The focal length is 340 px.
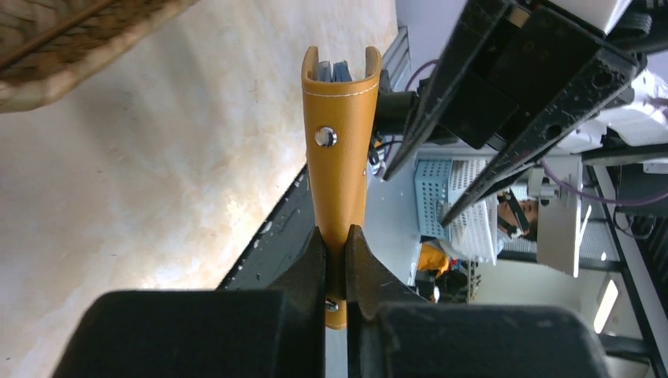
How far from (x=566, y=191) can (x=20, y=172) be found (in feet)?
3.63

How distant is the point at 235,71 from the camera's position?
233mm

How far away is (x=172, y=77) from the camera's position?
0.19 metres

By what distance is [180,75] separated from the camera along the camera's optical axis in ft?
0.63

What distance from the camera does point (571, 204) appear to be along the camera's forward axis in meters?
0.92

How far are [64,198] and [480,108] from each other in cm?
23.5

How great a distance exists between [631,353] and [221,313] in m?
5.00

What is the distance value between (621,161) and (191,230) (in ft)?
1.80

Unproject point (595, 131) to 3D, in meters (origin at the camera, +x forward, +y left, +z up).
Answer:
(0.456, -0.347, 0.077)

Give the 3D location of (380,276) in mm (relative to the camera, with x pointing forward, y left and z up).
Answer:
(90, -11, -23)

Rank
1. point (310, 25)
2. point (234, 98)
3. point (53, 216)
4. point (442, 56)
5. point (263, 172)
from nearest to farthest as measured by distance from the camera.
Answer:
point (53, 216), point (442, 56), point (234, 98), point (263, 172), point (310, 25)

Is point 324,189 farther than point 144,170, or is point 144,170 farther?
point 144,170

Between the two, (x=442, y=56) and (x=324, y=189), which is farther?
(x=442, y=56)

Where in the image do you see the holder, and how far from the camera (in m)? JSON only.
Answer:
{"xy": [339, 173], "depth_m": 0.107}

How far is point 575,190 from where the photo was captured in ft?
2.95

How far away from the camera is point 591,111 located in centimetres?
18.0

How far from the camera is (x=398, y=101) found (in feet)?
1.51

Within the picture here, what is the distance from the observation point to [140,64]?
6.59 inches
